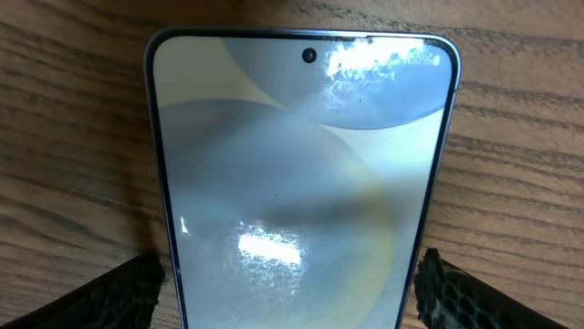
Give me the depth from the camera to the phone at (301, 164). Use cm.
8.2
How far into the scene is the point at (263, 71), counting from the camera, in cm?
7.4
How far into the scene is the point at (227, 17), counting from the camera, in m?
0.072
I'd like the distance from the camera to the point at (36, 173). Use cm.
8.2
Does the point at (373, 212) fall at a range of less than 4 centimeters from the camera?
no
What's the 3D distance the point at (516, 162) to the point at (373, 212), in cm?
5.1
